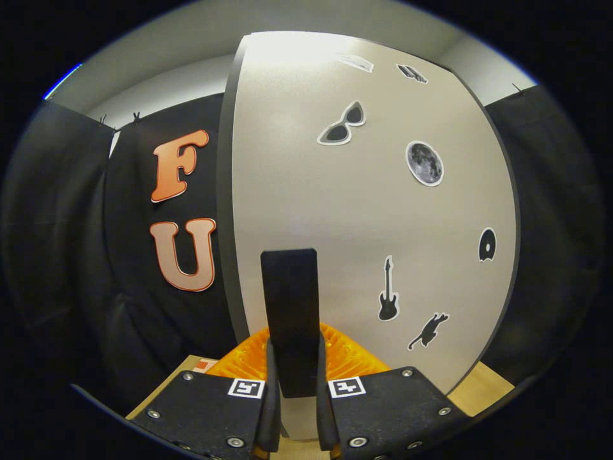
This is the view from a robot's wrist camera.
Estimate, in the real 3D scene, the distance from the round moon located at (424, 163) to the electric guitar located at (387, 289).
4.8in
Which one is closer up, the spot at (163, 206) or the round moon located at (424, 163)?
the round moon located at (424, 163)
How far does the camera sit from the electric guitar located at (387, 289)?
5.9in
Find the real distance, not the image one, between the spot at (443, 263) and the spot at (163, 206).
33.3in
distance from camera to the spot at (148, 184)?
26.1in
